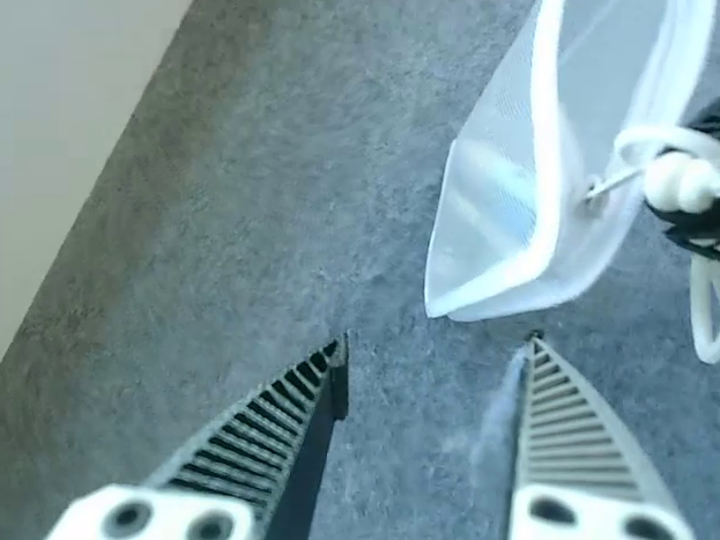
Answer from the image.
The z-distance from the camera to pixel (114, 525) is 70 mm.
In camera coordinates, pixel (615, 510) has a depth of 76 mm.
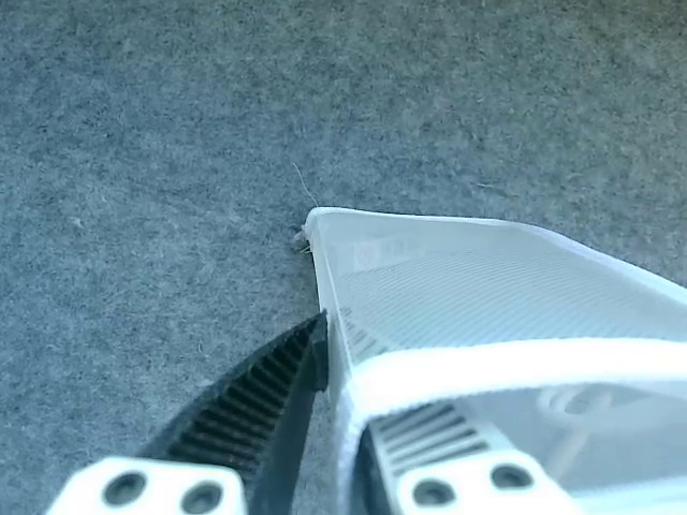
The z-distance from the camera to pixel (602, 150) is 301 mm.
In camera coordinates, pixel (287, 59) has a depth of 298 mm.
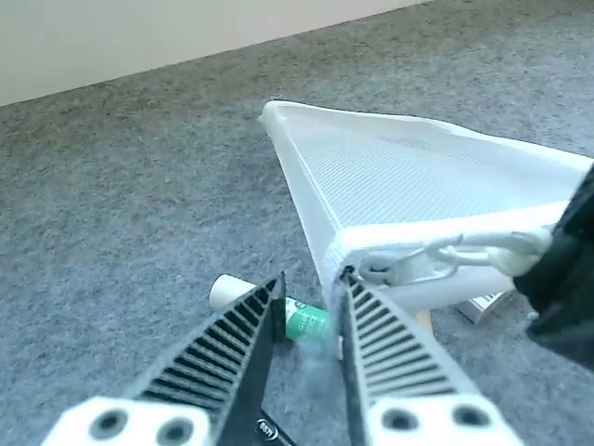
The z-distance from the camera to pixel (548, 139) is 305 mm.
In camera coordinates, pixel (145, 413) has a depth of 75 mm.
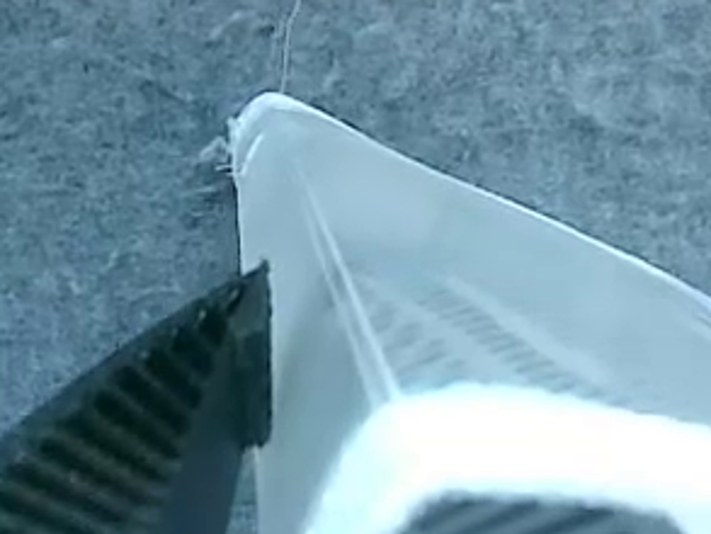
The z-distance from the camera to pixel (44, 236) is 275 mm.
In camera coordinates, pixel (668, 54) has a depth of 279 mm.
